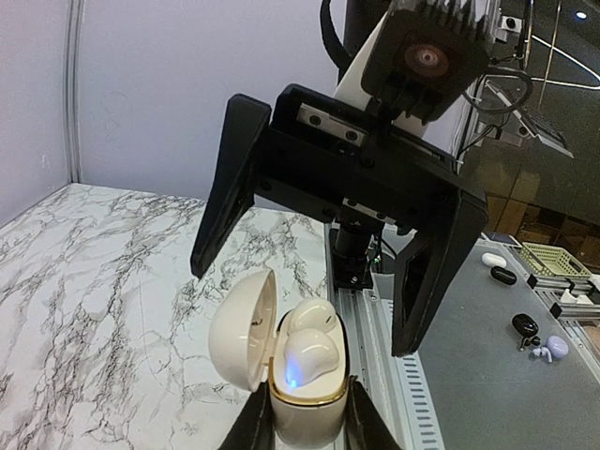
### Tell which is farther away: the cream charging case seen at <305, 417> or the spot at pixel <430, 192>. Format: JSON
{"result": "spot at pixel <430, 192>"}

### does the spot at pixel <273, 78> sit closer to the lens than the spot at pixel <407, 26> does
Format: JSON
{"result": false}

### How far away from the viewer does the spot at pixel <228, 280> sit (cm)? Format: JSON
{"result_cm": 48.3}

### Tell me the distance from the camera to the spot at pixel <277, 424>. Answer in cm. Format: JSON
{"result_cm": 7.8}

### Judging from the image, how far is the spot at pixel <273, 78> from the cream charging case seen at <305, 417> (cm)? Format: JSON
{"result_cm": 70.3}

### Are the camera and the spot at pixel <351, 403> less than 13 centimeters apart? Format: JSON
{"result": true}

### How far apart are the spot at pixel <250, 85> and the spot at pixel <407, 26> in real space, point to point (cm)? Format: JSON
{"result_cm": 65.7}

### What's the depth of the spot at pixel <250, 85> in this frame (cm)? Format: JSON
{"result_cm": 66.0}

